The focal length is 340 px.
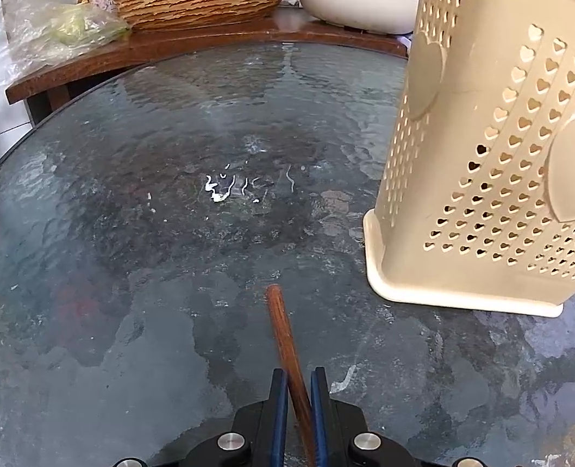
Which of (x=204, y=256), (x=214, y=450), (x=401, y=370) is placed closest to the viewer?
(x=214, y=450)

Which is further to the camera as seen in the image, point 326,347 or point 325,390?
point 326,347

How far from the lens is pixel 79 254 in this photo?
16.7cm

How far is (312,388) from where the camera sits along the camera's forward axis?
10.2cm

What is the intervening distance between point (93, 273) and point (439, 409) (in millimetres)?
185

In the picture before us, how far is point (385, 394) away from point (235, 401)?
6.3 centimetres

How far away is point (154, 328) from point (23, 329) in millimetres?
81

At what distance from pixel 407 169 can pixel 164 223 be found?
134 millimetres

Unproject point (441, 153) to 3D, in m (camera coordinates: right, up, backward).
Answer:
(0.048, 0.027, -0.097)

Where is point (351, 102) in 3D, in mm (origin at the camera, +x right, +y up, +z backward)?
(63, 135, -317)

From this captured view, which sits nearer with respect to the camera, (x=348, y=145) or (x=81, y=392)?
(x=81, y=392)

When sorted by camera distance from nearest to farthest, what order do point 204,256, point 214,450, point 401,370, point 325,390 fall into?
point 214,450 < point 325,390 < point 401,370 < point 204,256

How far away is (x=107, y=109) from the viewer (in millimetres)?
300

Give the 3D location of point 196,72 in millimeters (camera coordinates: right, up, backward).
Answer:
(-111, 201, -366)

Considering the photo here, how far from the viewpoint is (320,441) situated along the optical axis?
74mm

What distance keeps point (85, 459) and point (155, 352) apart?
59 mm

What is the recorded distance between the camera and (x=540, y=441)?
4.07 inches

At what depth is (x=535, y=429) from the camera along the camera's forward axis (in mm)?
108

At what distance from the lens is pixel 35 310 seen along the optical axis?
140mm

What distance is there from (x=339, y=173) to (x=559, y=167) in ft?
0.50

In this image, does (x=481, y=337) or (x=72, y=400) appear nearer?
(x=72, y=400)

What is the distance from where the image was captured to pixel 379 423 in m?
0.12

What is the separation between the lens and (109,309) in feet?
0.47
